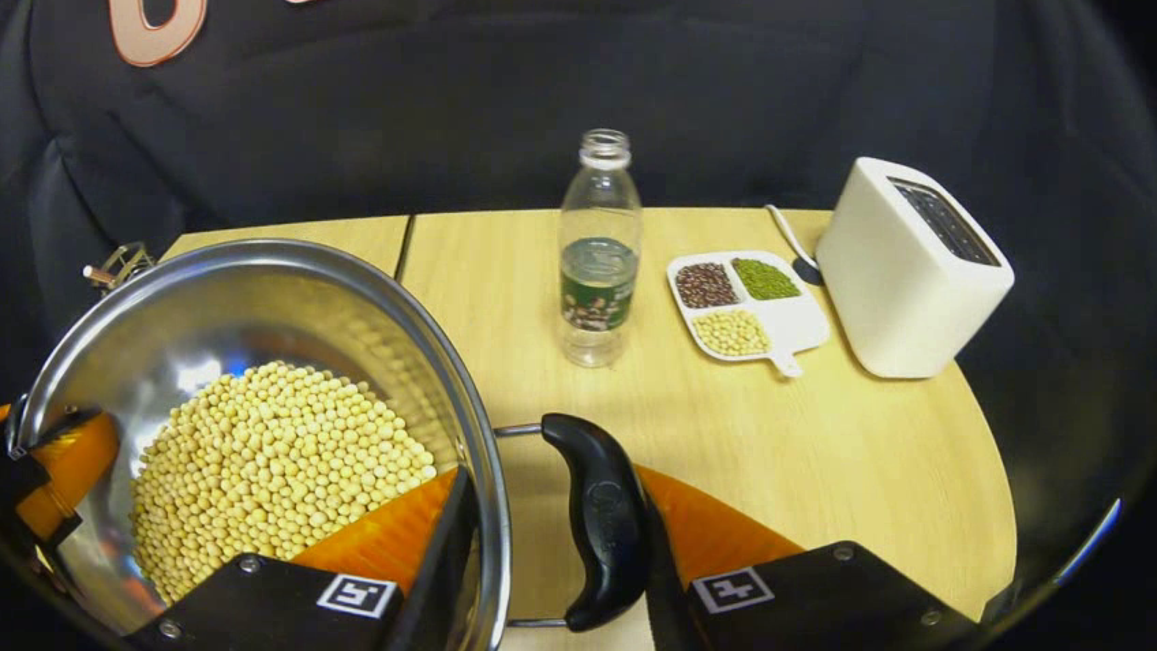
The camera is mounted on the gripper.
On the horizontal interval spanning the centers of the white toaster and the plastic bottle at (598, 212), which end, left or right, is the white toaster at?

right

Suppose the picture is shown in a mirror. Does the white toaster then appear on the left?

yes

